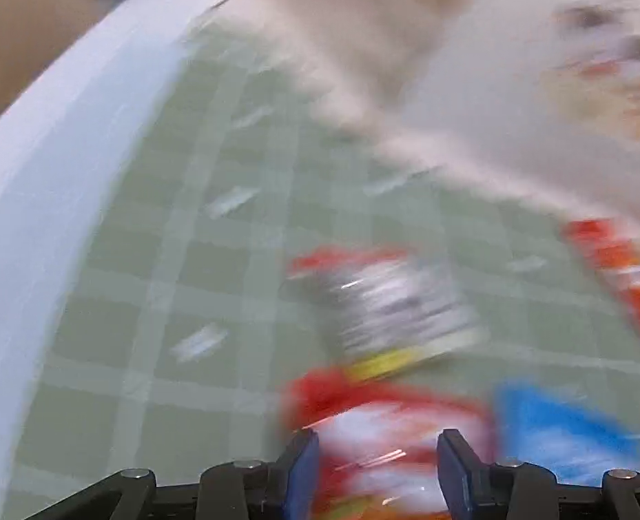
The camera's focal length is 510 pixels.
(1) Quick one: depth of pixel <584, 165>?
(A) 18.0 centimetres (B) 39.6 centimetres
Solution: (B)
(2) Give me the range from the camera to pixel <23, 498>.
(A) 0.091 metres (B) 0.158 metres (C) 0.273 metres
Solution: (B)
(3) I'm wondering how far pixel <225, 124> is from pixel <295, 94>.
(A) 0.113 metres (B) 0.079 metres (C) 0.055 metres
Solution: (B)
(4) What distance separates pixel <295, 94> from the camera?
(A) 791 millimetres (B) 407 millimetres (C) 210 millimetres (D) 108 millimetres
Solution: (B)
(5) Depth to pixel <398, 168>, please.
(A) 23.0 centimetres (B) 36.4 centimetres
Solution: (B)
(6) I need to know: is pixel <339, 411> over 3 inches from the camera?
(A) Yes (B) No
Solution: (A)
